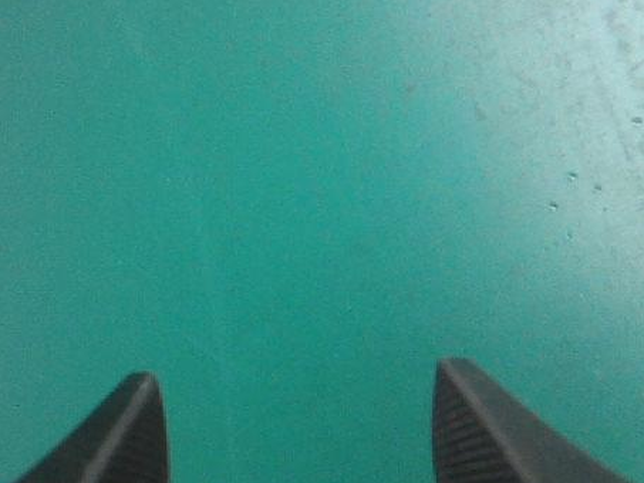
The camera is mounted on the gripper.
[request] Pixel 410,91 is how far from the camera in cm?
[reply] Approximately 30.2 centimeters.
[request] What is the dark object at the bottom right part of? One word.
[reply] Gripper
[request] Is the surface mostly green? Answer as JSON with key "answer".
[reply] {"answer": "yes"}
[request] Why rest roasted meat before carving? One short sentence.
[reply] Resting helps the meat keep its juices when it is cut.
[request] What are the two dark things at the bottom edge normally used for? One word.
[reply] Grasping
[request] the depth at the bare teal-green cover at 267,141 in cm?
[reply] Its depth is about 32.8 centimeters.
